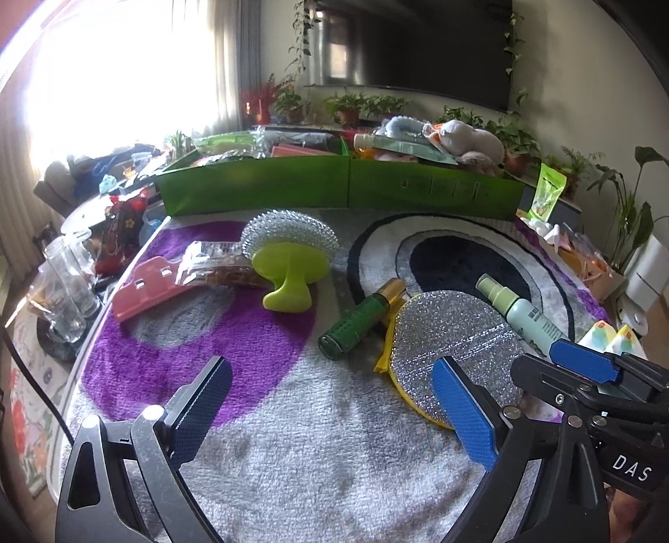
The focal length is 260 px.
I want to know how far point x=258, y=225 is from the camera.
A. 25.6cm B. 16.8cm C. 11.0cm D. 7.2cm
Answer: B.
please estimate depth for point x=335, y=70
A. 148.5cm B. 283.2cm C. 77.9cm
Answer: A.
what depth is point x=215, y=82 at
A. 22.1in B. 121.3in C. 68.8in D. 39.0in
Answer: C.
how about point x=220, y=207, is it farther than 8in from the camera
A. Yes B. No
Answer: A.
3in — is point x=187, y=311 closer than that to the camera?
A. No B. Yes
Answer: A.
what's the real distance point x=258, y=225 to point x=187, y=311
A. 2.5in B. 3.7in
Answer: B.
